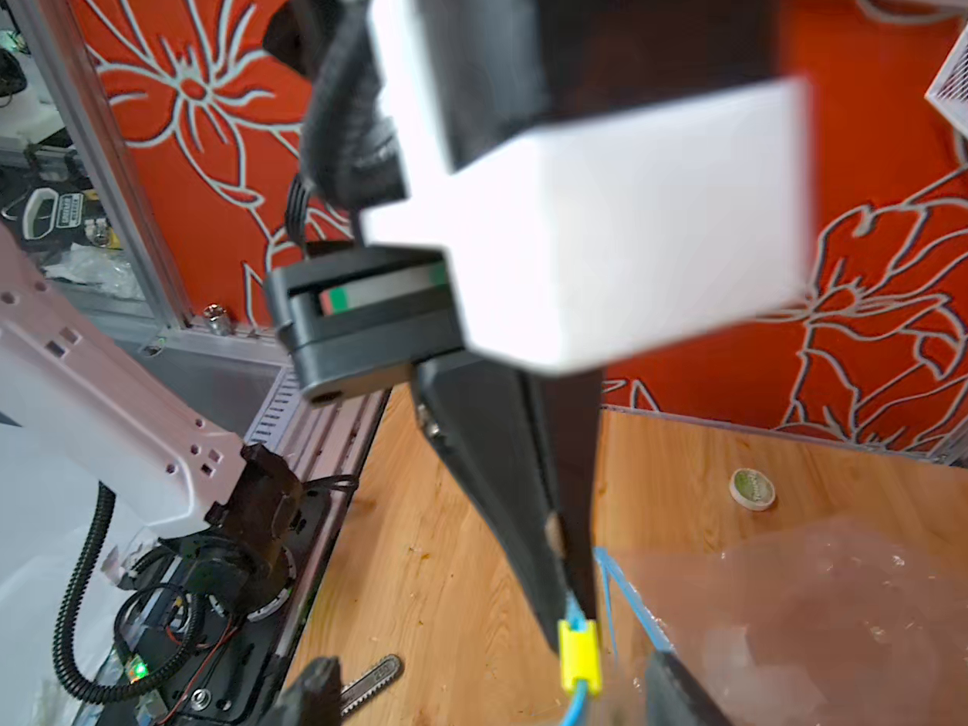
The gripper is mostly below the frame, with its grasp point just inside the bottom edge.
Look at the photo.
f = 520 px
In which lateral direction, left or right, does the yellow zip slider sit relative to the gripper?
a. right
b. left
a. right
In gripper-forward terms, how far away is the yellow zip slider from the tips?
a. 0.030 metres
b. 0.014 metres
a. 0.030 metres
